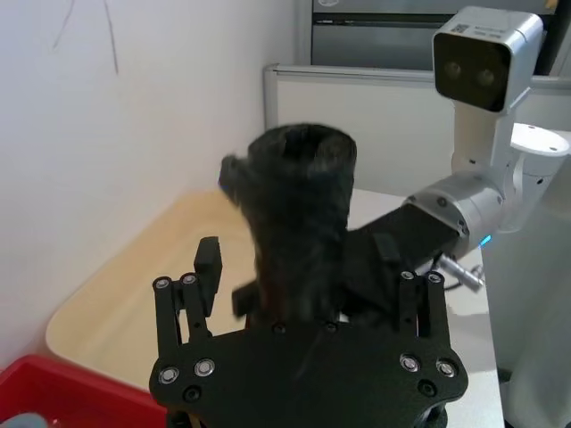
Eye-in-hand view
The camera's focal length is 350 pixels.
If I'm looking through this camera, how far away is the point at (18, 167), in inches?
roughly 13.8 inches

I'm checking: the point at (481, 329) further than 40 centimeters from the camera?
yes

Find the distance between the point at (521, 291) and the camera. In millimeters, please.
roughly 964 millimeters

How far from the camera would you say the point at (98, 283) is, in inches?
roughly 18.8 inches

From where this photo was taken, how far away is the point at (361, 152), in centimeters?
roughly 94.0 centimeters

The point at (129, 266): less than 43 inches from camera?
yes

